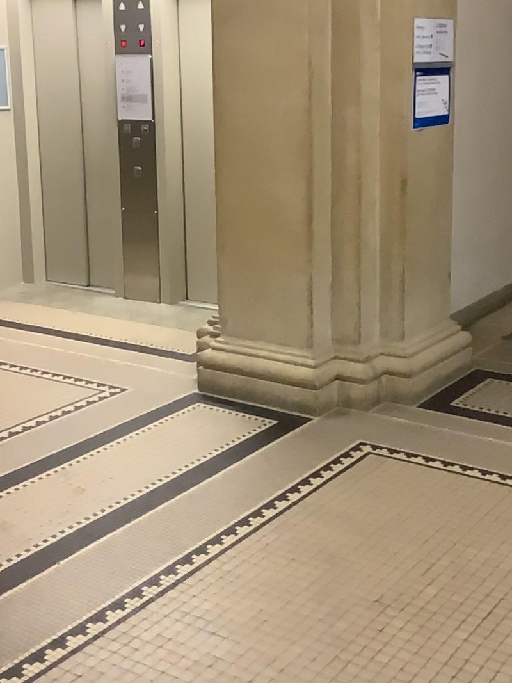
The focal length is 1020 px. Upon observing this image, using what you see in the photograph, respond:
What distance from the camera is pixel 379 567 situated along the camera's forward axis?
132 inches

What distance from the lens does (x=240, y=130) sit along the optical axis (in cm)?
476

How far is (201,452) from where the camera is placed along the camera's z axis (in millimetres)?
4357

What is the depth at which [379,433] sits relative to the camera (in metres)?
4.50

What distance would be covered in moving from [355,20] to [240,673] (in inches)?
117

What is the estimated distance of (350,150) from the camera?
15.5ft

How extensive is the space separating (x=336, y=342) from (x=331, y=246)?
465 millimetres

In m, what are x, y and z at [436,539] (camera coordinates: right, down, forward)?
(0.61, 0.67, 3.53)

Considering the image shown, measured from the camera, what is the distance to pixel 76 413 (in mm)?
4804

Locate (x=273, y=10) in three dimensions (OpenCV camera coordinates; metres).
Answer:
(0.08, -1.49, 4.50)

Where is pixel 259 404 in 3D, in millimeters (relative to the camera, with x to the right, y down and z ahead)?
(16, 298, 4929)

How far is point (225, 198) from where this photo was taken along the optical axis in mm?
4903

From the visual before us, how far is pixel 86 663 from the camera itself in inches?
114

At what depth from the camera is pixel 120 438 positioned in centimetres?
453
